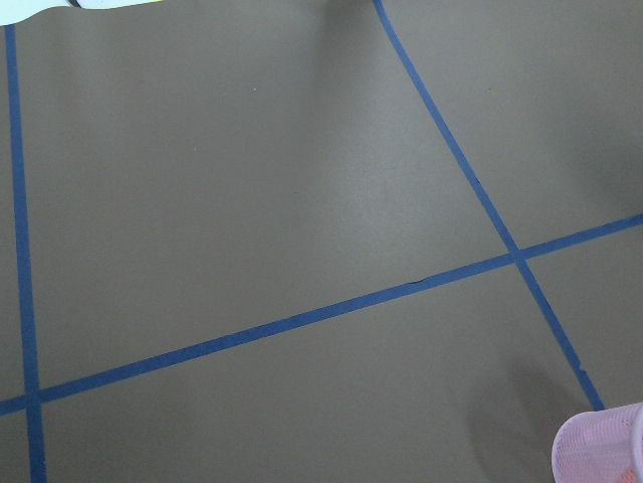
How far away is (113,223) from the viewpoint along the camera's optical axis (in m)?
0.399

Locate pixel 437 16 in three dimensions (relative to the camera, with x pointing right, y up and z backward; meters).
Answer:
(0.136, 0.266, -0.547)

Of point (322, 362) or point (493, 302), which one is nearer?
point (322, 362)

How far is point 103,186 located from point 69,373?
6.42 inches

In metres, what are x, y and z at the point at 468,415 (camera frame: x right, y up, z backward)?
(0.111, -0.129, -0.352)

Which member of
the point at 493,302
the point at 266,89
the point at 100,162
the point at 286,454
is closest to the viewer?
the point at 286,454

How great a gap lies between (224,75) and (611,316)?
0.428 meters

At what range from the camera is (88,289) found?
1.221ft

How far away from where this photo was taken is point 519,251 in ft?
1.368

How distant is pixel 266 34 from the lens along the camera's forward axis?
51.3cm

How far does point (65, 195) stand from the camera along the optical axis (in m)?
0.407

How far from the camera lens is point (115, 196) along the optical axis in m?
0.411

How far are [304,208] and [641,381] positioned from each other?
12.23 inches

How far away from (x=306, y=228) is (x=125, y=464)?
0.736 feet

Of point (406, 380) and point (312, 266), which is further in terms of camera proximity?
point (312, 266)

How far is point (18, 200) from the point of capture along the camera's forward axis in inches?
15.83

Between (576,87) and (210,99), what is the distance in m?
0.396

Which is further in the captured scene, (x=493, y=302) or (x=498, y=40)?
(x=498, y=40)

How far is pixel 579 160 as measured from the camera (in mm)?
468

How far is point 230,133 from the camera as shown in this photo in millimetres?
450

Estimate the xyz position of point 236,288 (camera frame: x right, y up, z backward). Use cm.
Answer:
(-7.0, -3.7, -38.2)

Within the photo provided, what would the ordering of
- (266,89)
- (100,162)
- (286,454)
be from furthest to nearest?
(266,89) > (100,162) > (286,454)

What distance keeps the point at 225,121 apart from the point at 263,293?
0.183 m
